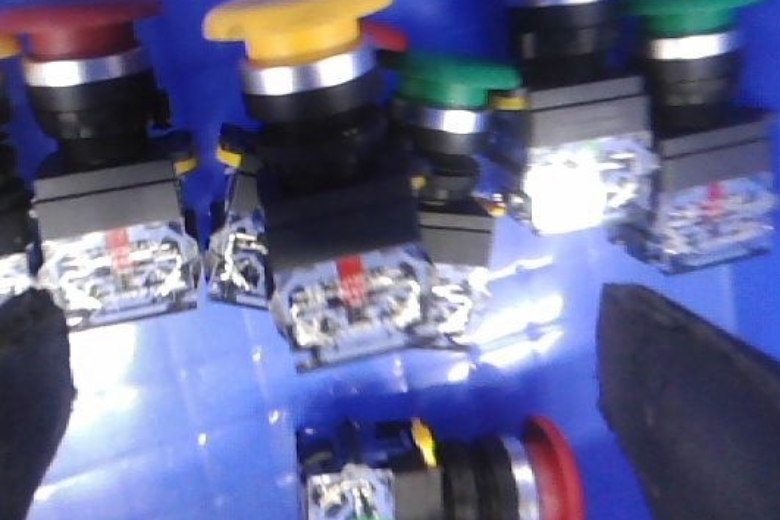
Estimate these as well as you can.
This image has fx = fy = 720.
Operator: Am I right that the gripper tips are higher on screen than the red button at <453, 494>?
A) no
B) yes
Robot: B
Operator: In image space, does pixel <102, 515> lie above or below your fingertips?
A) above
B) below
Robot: B
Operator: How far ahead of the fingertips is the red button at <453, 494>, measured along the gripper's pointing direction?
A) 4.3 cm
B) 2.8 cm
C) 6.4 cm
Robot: C
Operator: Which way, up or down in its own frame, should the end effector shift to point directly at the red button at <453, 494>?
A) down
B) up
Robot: A
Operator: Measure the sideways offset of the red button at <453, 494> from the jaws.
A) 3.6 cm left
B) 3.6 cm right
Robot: B
